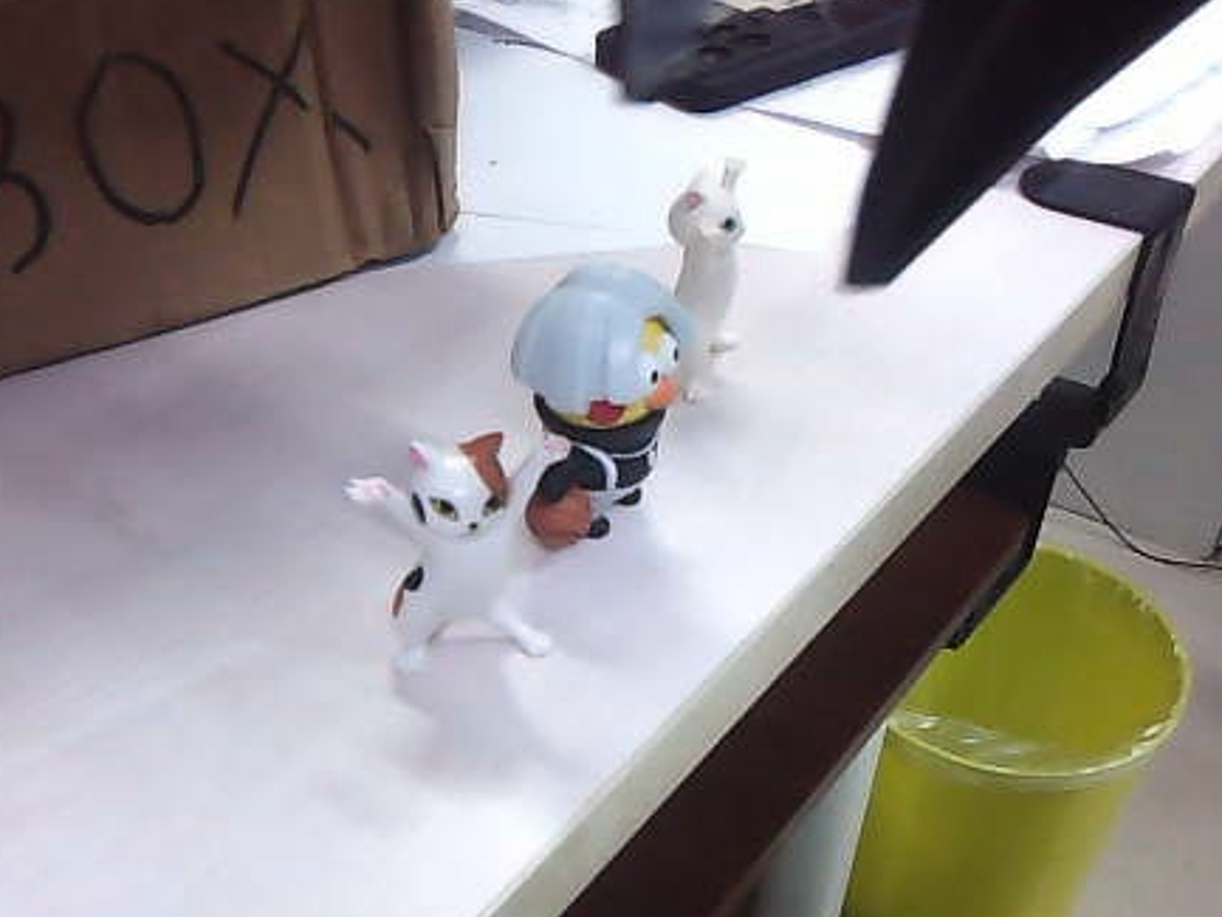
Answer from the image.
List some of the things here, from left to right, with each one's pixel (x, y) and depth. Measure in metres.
- cartoon character figurine: [464, 514], 0.247 m
- cartoon character figurine: [602, 354], 0.268 m
- cartoon character figurine: [706, 221], 0.329 m
- black clamp: [1113, 396], 0.466 m

